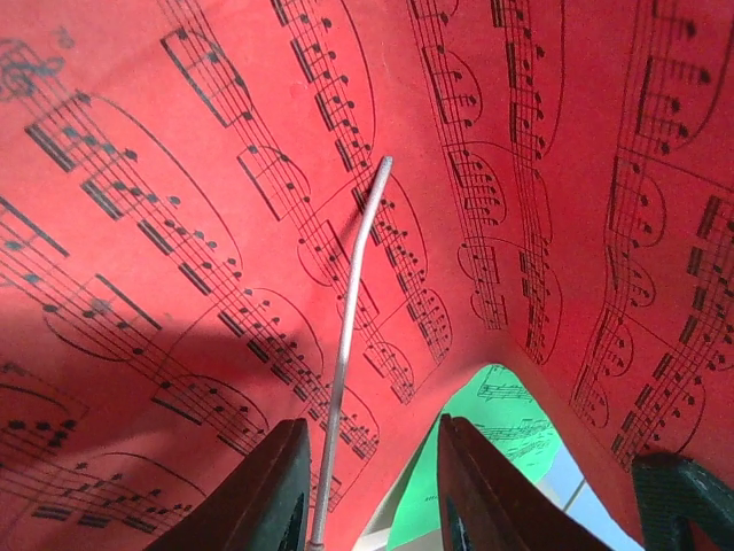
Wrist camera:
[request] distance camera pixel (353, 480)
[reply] approximately 0.147 m
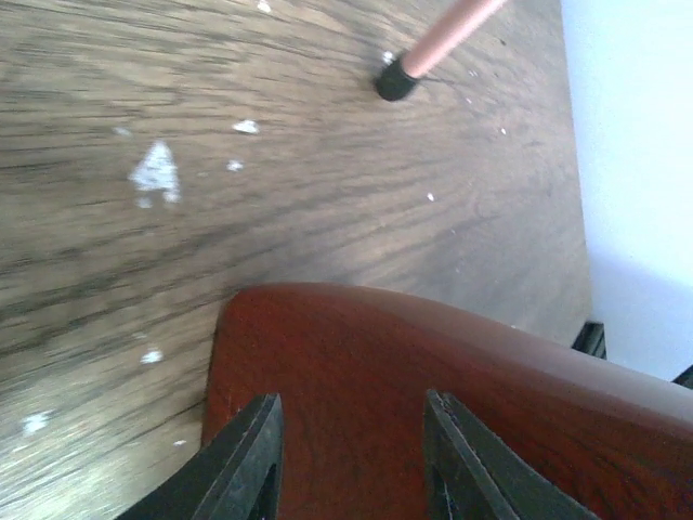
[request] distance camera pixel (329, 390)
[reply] approximately 0.136 m
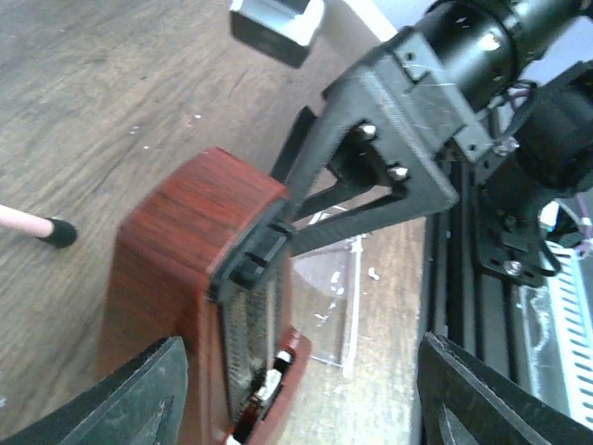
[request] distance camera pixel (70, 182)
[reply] approximately 0.312 m
